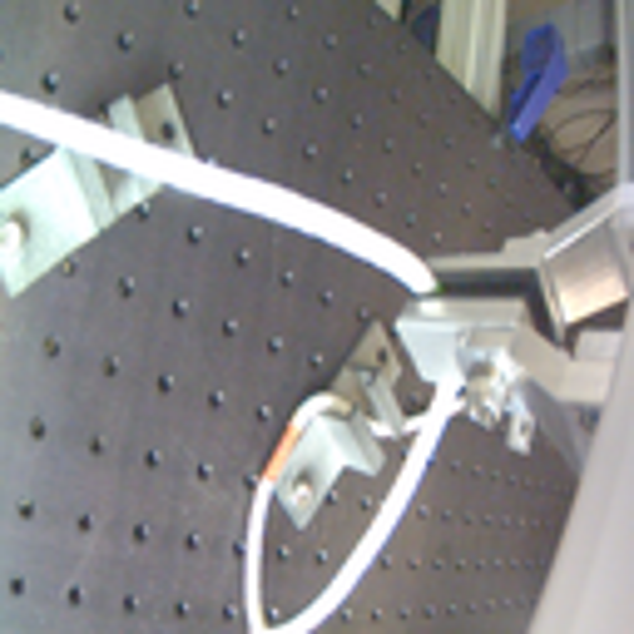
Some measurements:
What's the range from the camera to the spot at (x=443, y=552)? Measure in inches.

Depth: 13.2 inches.

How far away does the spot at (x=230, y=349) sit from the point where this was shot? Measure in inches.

It's about 9.6 inches away.

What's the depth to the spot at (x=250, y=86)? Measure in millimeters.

245 millimeters from the camera.

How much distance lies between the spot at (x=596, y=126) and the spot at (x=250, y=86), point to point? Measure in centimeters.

roughly 104.2 centimeters

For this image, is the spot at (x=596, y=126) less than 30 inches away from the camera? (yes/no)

No

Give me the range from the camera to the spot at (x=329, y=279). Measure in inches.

That's 10.9 inches.

